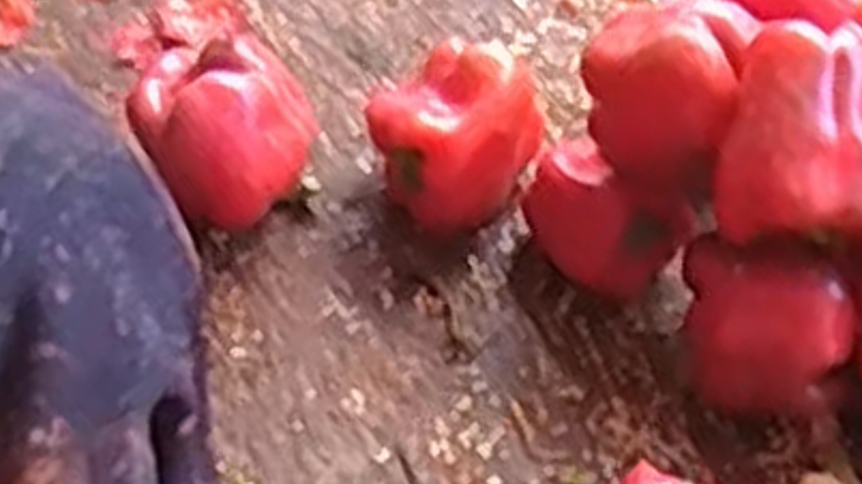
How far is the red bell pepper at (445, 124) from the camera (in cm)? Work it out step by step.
Opposite edges: (455, 37), (455, 234)
True size ≈ 10.5 cm
Size in the image = 234 - 37 = 197 px
Focal length ≈ 1590 px
Distance = focal length × true size / size in the image = 1590 × 10.5 / 197 = 84.7 cm
